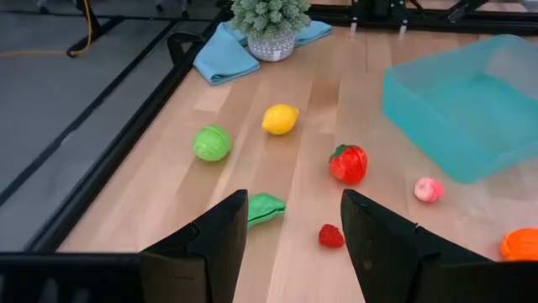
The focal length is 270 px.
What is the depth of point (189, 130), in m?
0.421
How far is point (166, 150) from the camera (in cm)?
39.6
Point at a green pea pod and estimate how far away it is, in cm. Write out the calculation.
Pixel: (266, 205)
Edge pixels: (258, 193), (268, 220)
Apparent size = sqrt((268 - 258)^2 + (220 - 193)^2) = 29 px
True size ≈ 3.2 cm
Distance = focal length * true size / apparent size = 270 * 3.2 / 29 = 29.8 cm
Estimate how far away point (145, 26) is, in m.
2.599
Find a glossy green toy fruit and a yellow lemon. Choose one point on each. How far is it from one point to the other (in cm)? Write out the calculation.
Glossy green toy fruit: at (212, 146), depth ≈ 35.4 cm
Yellow lemon: at (281, 114), depth ≈ 38.0 cm
Gap in the image plane ≈ 10.1 cm
Depth gap = 38.0 - 35.4 = 2.6 cm
Straight-line distance = sqrt(gap in the image plane^2 + depth gap^2) = sqrt(10.1^2 + 2.6^2) = 10.4 cm
